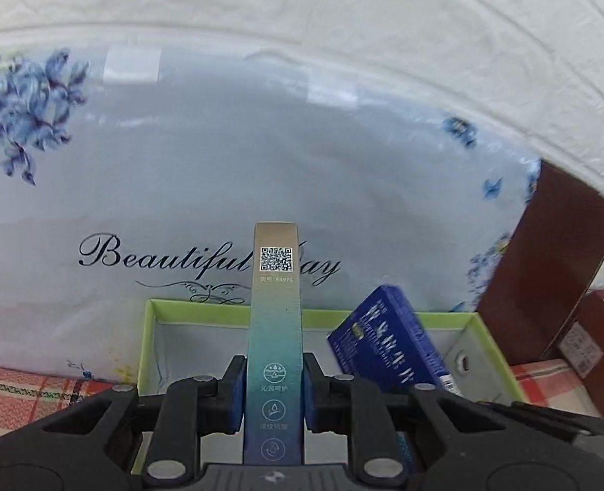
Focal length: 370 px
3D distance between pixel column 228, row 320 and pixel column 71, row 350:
13.7 centimeters.
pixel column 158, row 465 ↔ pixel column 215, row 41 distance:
19.9 centimeters.
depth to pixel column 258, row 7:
17.5 centimeters.
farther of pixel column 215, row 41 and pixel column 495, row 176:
Pixel column 495, row 176.
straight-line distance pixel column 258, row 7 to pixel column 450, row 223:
19.4 centimeters.
